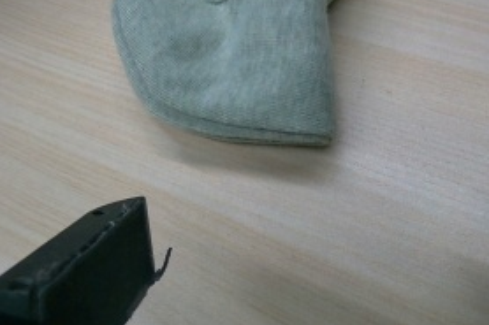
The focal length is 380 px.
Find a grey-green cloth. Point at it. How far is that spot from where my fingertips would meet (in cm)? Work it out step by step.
Where the fingertips would meet: at (331, 215), depth: about 11.2 cm
Grey-green cloth: at (224, 43), depth: about 12.6 cm
Forward = object depth - fingertip depth = 12.6 - 11.2 = 1.4 cm
Right of the fingertips: about -3.4 cm
Down from the fingertips: about -5.6 cm
Total distance = sqrt(forward^2 + right^2 + down^2) = sqrt(1.4^2 + (-3.4)^2 + (-5.6)^2) = 6.7 cm
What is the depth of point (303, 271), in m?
0.123
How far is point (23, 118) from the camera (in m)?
0.158
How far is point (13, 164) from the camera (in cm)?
15.1
